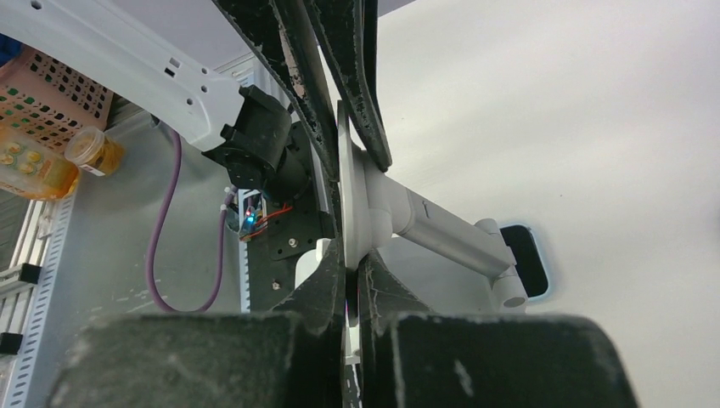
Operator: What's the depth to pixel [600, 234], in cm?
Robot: 33.6
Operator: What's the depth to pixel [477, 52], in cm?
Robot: 47.6
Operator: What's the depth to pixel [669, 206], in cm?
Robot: 32.6
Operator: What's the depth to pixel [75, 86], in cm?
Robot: 64.9
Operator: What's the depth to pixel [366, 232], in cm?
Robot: 11.5
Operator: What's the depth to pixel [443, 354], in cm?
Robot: 3.2
